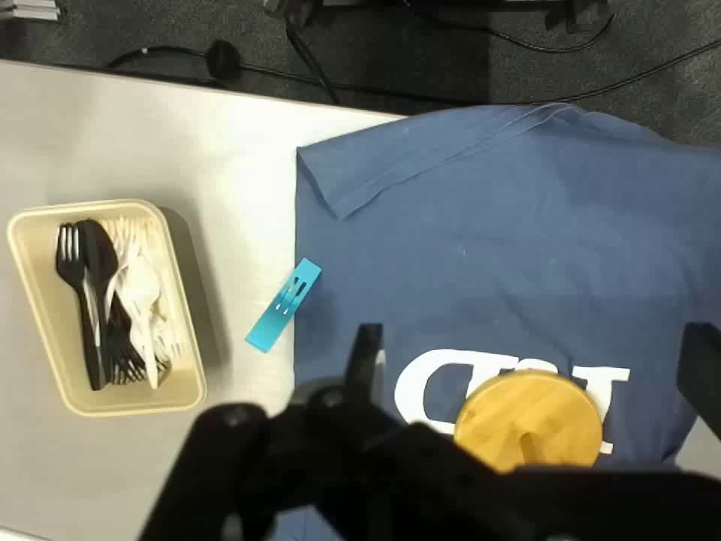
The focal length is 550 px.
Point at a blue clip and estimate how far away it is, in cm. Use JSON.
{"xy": [283, 305], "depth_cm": 50.2}
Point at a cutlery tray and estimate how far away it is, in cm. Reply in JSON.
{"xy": [187, 361], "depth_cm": 59.2}
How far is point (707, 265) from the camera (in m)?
0.54
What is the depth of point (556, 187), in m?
0.53
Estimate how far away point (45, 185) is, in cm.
55.1
